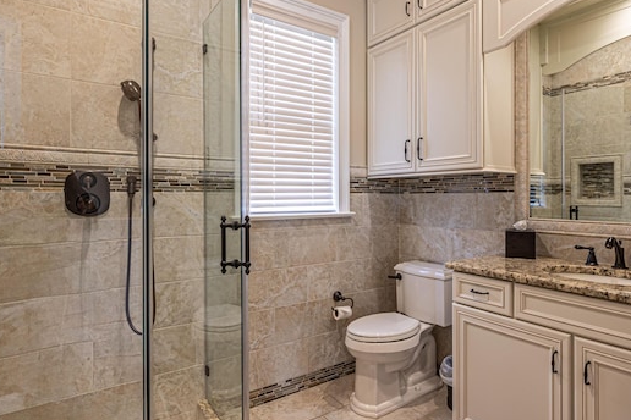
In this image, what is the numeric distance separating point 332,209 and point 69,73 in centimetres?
165

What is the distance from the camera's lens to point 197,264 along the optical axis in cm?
212

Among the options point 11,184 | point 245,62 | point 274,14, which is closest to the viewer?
point 11,184

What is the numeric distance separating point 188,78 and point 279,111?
622mm

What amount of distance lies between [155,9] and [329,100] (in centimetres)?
118

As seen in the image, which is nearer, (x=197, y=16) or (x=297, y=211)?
(x=197, y=16)

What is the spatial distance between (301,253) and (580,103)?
180 centimetres

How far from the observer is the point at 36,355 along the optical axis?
68.7 inches

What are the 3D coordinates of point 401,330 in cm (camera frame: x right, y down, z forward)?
(50, 69, 228)

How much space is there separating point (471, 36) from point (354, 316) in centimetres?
192

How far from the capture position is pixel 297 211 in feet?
8.50

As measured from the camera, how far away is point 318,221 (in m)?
2.62

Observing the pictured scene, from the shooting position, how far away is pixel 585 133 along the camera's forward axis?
6.52 feet

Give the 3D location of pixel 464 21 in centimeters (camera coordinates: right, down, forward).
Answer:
(82, -105, 210)

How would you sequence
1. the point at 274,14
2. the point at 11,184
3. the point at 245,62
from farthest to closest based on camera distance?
the point at 274,14 → the point at 245,62 → the point at 11,184

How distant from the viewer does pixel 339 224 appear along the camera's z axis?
8.86ft

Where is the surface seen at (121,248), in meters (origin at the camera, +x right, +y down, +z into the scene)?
(-0.91, 0.18, 1.92)

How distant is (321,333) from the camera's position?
8.67ft

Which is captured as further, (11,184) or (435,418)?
(435,418)

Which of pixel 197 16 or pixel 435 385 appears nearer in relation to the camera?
pixel 197 16

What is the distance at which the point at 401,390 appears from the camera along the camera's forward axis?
95.0 inches

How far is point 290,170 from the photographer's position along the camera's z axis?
256 centimetres

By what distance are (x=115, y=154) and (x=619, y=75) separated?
2453mm
